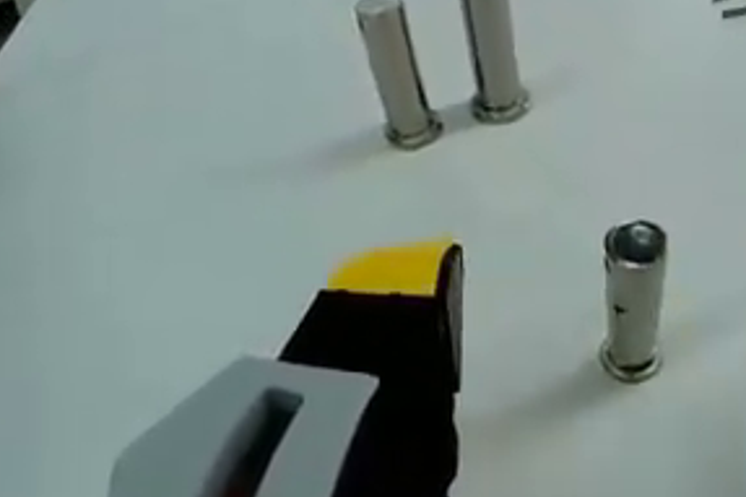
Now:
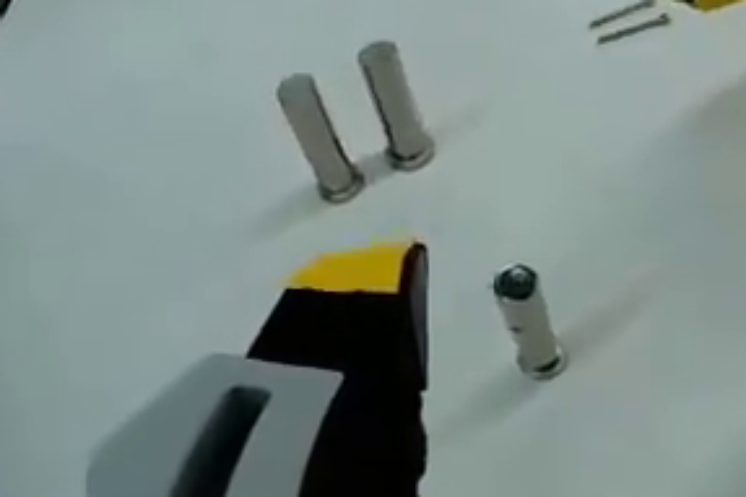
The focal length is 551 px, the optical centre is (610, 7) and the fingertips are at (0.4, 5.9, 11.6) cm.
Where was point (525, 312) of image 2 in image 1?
[640, 285]
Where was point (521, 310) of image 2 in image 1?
[636, 280]
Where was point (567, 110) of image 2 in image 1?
[684, 80]
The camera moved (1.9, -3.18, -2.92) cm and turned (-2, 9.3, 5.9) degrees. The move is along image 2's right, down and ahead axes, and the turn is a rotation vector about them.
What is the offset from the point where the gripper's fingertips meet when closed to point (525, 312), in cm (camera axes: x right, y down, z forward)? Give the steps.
In image 1: (640, 285)
Lens distortion: too large to triangulate
Depth ≈ 14.0 cm
Right of the camera ≈ -2.4 cm
Down from the camera ≈ 8.8 cm
From the fingertips = (right, down, depth) - fingertips = (-2.4, 8.8, 14.0) - (0.4, 5.9, 11.6) = (-2.8, 2.9, 2.4) cm
Would the fingertips close on that exact spot? no
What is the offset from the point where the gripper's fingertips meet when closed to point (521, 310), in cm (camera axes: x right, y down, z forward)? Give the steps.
In image 1: (636, 280)
Lens distortion: too large to triangulate
Depth ≈ 13.9 cm
Right of the camera ≈ -2.6 cm
Down from the camera ≈ 8.7 cm
From the fingertips = (right, down, depth) - fingertips = (-2.6, 8.7, 13.9) - (0.4, 5.9, 11.6) = (-3.0, 2.8, 2.3) cm
Would the fingertips close on that exact spot? no
